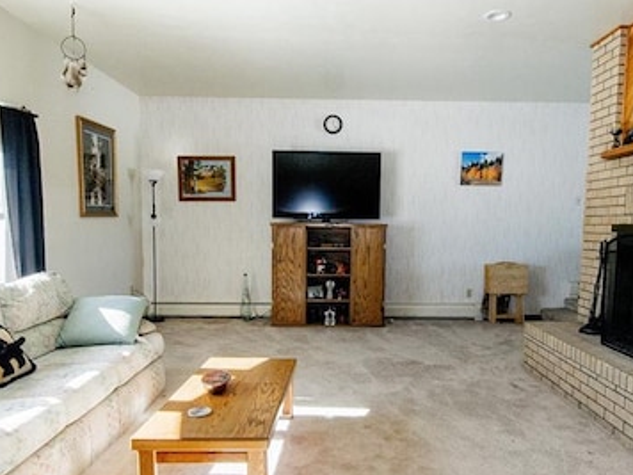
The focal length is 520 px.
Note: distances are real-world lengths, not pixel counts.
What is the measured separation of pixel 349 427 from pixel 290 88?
3824 millimetres

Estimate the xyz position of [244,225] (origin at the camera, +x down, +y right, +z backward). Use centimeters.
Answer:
(-13, -84, -621)

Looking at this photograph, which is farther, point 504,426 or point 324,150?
point 324,150

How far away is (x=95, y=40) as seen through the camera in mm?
4177

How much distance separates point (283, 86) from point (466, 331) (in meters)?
3.21

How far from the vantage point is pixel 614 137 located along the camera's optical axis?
3673 mm

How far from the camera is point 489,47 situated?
13.7ft

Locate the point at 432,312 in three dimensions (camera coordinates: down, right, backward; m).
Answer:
(0.91, 1.41, -6.19)

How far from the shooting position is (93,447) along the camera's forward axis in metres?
2.53

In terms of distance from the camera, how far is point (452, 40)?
4047mm

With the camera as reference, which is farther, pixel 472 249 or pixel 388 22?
pixel 472 249

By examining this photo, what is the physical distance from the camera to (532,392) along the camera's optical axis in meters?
3.51

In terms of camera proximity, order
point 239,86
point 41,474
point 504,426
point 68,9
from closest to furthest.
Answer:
point 41,474, point 504,426, point 68,9, point 239,86

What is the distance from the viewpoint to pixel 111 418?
2743 millimetres

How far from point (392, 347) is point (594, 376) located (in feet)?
6.61

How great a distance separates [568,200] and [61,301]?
5.47 metres

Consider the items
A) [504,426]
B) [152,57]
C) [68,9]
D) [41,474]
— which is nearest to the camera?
[41,474]

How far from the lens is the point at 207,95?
238 inches

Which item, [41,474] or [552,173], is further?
[552,173]

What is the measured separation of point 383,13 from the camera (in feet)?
11.7

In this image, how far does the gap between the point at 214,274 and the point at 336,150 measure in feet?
6.75

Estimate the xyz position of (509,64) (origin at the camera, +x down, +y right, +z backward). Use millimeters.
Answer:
(-1511, 1711, -4673)

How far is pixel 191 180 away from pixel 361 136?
205 centimetres
